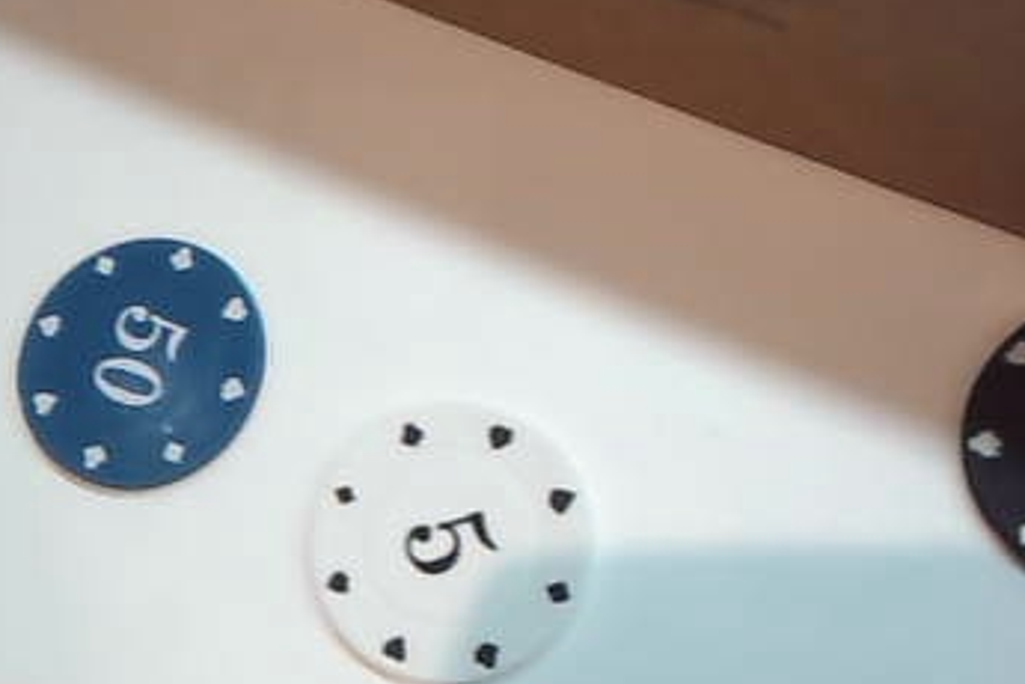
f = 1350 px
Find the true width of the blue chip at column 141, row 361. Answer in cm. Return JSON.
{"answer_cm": 3.8}

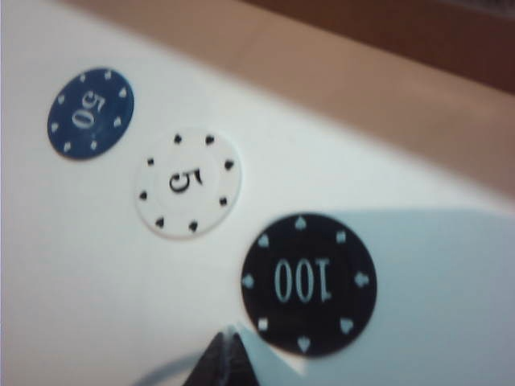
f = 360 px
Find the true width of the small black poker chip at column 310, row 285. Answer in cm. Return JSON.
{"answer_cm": 3.8}

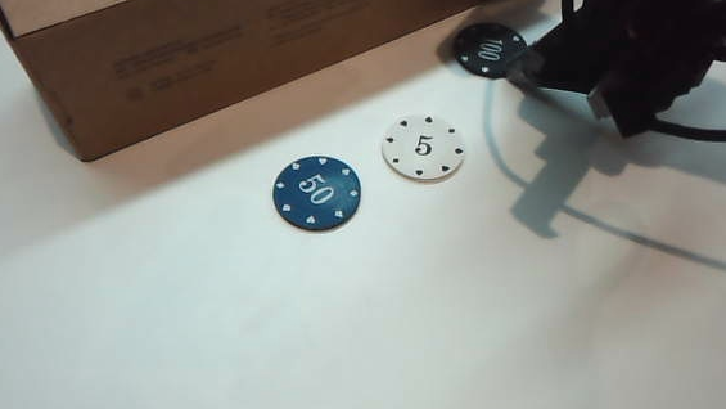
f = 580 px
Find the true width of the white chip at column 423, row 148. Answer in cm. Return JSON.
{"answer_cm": 3.7}

